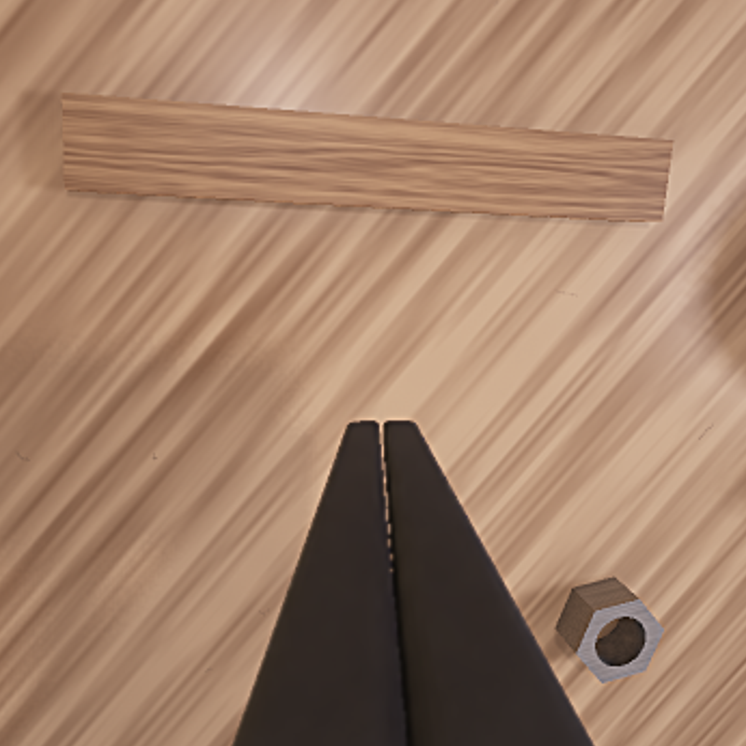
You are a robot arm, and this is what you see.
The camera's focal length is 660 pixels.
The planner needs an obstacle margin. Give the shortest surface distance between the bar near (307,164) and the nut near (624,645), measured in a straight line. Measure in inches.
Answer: 4.4
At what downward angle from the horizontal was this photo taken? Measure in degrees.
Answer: 72
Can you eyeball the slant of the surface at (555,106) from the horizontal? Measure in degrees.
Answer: 0
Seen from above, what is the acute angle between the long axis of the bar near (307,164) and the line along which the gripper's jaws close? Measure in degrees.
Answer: 4
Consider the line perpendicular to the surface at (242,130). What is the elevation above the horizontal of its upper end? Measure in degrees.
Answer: 90
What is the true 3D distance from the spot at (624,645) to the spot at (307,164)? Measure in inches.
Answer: 7.0
